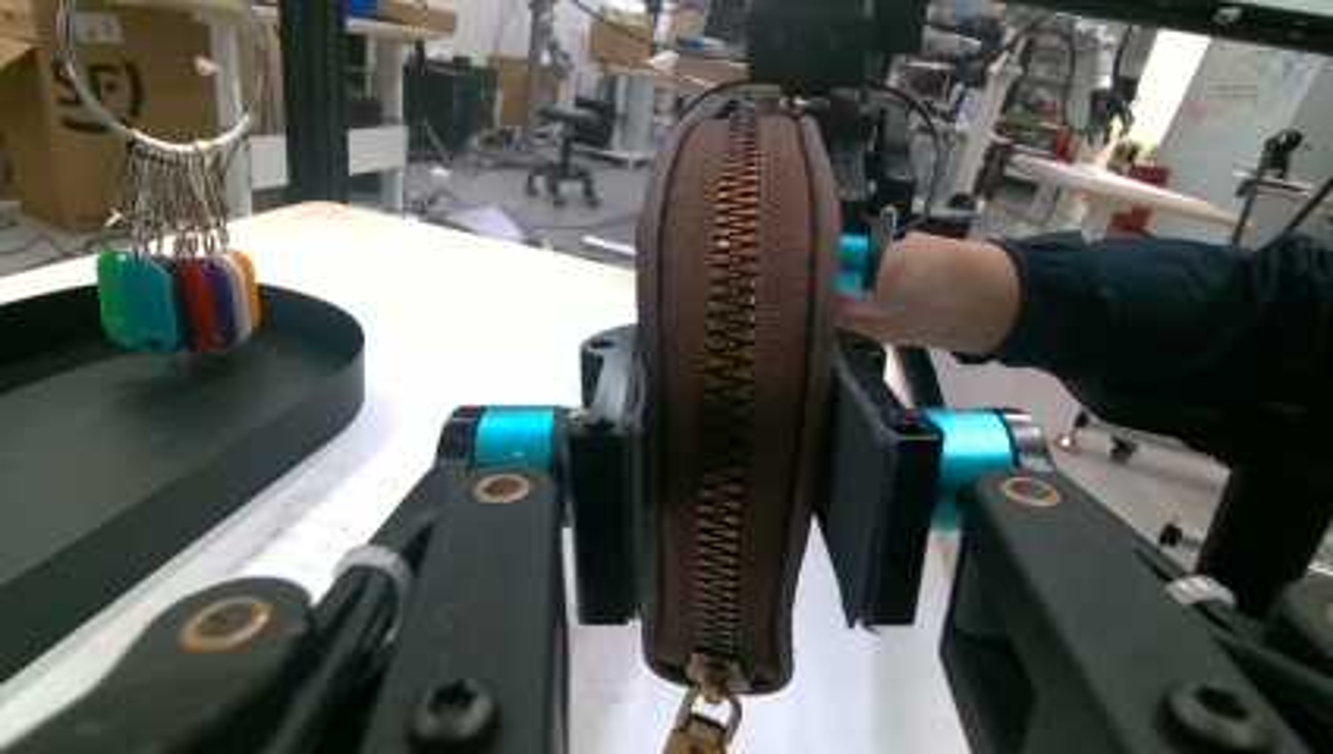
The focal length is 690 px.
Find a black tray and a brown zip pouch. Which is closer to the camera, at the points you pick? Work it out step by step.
Black tray: at (146, 438), depth ≈ 28.5 cm
Brown zip pouch: at (737, 227), depth ≈ 8.9 cm
Depths: 8.9 < 28.5
Answer: brown zip pouch
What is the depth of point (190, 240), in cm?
31.8
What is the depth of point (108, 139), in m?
1.988
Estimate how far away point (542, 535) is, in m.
0.065
